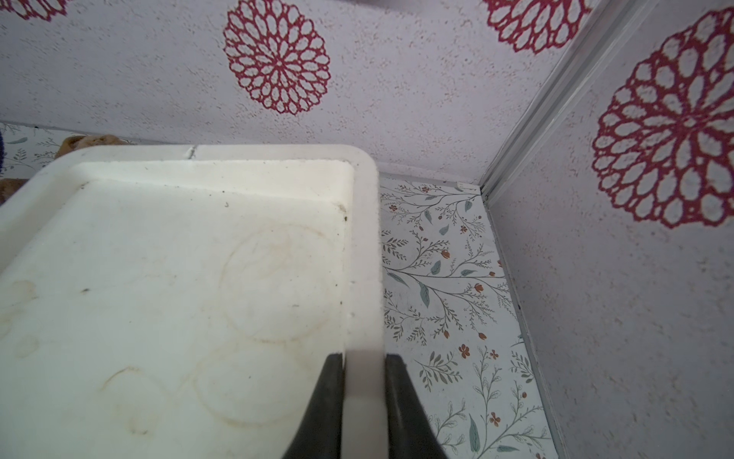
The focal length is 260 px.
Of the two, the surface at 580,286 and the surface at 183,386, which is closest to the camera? The nearer one is the surface at 183,386.
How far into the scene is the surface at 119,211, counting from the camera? 15.8 cm, roughly.
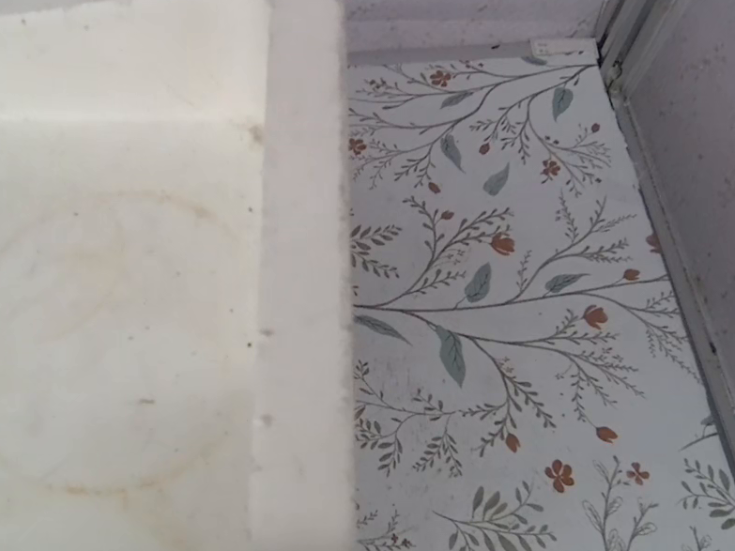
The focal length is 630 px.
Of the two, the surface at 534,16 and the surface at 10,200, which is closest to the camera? The nearer one is the surface at 10,200.
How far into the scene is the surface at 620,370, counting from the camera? 41.6 cm, roughly.
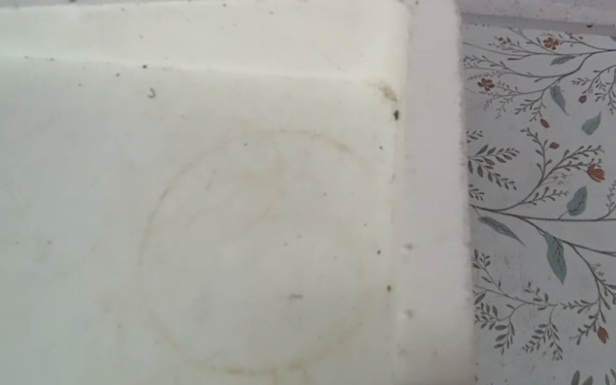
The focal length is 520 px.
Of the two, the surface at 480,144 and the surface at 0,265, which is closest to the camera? The nearer one is the surface at 0,265.
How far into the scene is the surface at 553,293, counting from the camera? 37.9 cm, roughly.
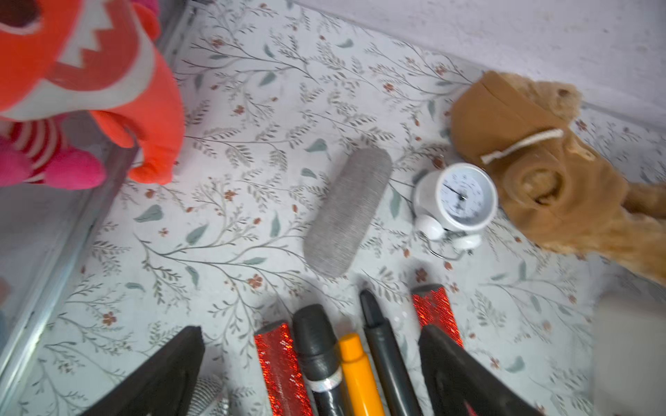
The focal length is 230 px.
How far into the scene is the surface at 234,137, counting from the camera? 31.9 cm, roughly.
